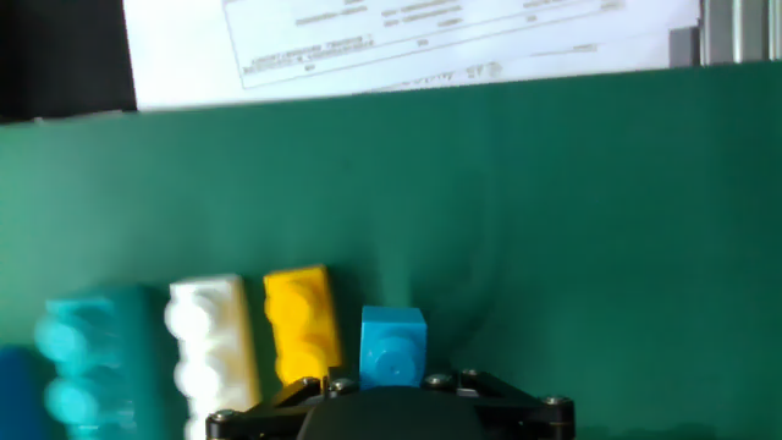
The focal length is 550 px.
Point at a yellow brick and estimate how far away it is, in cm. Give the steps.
Pixel: (299, 324)
Endpoints: (273, 330), (336, 318)
Apparent size = √((336 − 273)² + (330 − 318)²) = 64 px
Real size ≈ 3.6 cm
Distance from the camera = focal length × real size / apparent size = 550 × 3.6 / 64 = 30.9 cm
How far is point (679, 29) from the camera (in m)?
0.313
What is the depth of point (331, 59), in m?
0.313
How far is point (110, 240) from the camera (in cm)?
32.6
